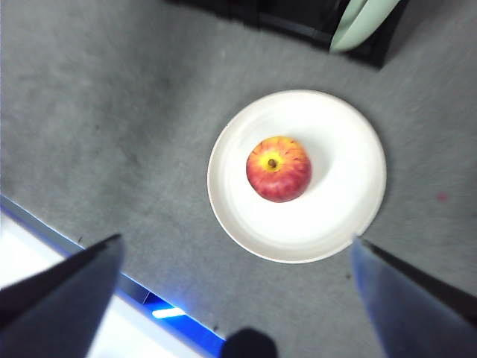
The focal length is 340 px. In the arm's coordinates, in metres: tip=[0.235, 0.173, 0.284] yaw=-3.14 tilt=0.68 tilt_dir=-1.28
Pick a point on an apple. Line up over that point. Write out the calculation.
Apple: pixel (279, 165)
Going straight down, the gripper lands at: (292, 262)
Gap right in the picture ≈ -0.008 m
Gap up in the picture ≈ 0.098 m
Picture right, in the arm's axes = (cos(yaw), sin(yaw)) = (cos(-3.14), sin(-3.14)) = (-1.000, -0.002)
Picture up, in the arm's axes = (-sin(yaw), cos(yaw)) = (0.002, -1.000)
Move = gap right * picture right + gap up * picture up = -0.008 * (-1.000, -0.002) + 0.098 * (0.002, -1.000) = (0.008, -0.098) m
Goal = tip + move = (0.235, 0.173) + (0.008, -0.098) = (0.243, 0.075) m
Length of the move = sqrt(0.008^2 + (-0.098)^2) = 0.098 m
Already lined up (within 0.02 m)? 0.098 >= 0.02, so no
